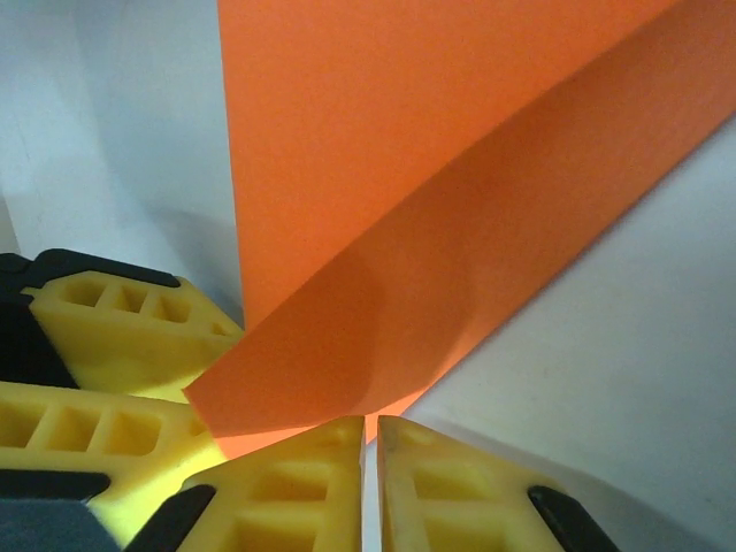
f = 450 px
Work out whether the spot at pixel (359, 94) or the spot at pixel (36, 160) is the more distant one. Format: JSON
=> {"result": "spot at pixel (36, 160)"}
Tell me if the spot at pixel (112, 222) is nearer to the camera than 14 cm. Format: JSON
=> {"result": false}
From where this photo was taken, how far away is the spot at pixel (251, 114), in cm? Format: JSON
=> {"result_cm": 12.2}
